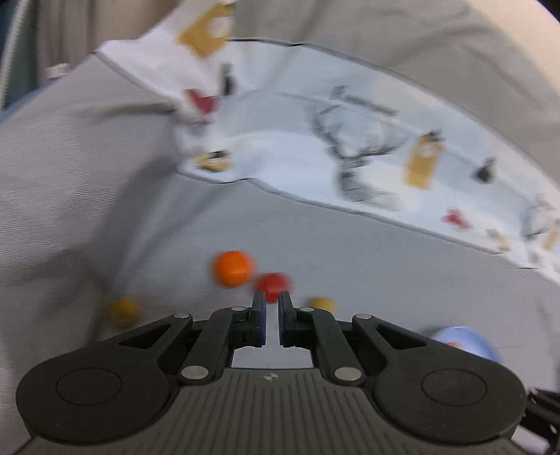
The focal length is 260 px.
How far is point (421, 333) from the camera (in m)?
0.276
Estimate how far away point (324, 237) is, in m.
0.340
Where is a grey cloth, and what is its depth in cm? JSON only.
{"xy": [102, 218], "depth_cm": 17.6}
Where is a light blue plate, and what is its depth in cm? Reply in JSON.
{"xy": [465, 337], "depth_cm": 25.8}
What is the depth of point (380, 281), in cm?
31.4
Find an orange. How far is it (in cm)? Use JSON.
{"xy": [234, 267], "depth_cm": 25.6}
